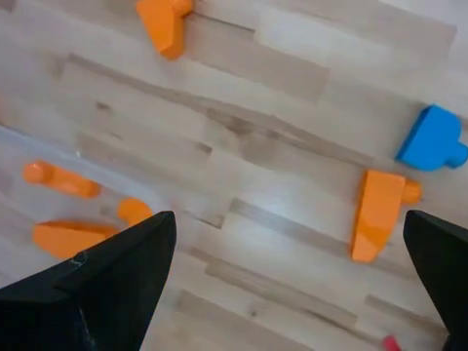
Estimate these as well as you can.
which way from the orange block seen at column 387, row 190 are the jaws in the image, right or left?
left
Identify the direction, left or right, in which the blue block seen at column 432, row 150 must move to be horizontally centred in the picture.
left
